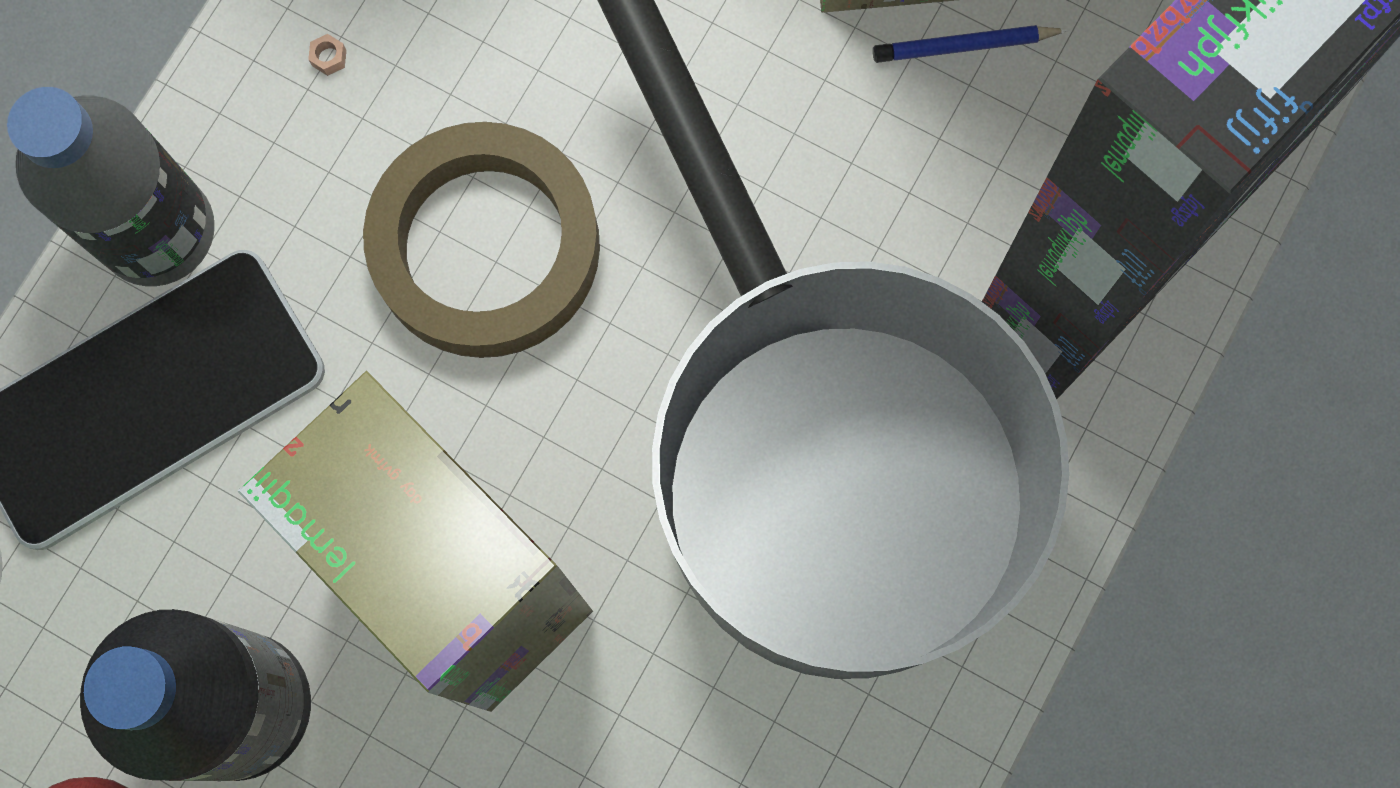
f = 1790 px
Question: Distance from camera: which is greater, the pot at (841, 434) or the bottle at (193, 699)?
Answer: the pot

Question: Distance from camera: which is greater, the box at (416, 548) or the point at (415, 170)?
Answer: the point at (415, 170)

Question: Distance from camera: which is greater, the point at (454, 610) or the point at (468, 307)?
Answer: the point at (468, 307)

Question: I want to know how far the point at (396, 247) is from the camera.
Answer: roughly 82.6cm

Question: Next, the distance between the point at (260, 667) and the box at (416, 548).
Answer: roughly 12.5cm

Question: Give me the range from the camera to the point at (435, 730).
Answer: roughly 80.2cm

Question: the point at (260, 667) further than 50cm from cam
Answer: yes

